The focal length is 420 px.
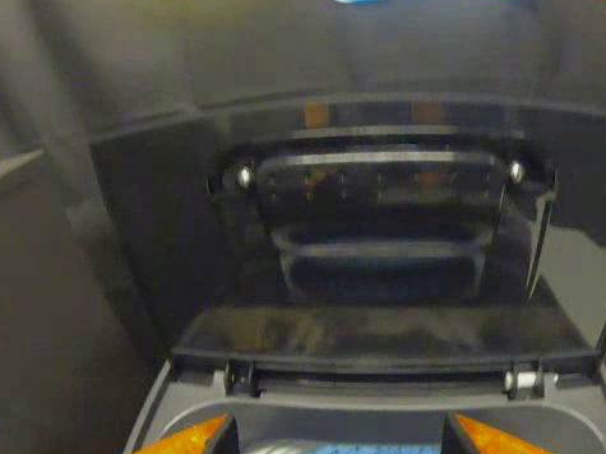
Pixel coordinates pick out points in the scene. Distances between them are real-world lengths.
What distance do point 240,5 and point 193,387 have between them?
0.682 m

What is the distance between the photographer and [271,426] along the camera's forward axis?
269mm

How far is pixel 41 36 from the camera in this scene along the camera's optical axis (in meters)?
0.648

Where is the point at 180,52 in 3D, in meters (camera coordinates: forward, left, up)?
(0.688, 0.232, 0.370)

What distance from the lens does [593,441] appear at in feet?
0.617

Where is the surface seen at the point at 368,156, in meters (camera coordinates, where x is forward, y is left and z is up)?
(0.209, -0.032, 0.042)

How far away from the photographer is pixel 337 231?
0.232 metres

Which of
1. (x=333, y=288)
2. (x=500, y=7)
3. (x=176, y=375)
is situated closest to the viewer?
(x=333, y=288)

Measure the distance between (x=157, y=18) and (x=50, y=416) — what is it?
2.436 feet

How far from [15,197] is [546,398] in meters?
0.395

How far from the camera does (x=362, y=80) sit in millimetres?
663

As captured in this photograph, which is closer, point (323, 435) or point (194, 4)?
point (323, 435)

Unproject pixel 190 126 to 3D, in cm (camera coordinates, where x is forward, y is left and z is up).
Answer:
(22.1, 6.3, 6.4)

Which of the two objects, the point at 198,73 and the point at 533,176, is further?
the point at 198,73

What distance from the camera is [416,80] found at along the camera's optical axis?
2.104ft

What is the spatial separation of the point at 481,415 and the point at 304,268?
0.164 metres

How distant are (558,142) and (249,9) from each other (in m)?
0.640

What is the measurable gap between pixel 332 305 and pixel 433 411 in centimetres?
10.5

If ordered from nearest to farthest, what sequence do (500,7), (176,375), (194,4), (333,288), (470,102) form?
(470,102), (333,288), (176,375), (500,7), (194,4)

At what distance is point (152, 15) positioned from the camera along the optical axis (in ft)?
2.154

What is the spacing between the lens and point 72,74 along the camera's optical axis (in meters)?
0.697

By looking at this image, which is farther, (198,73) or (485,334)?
(198,73)

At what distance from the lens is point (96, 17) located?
2.132 feet
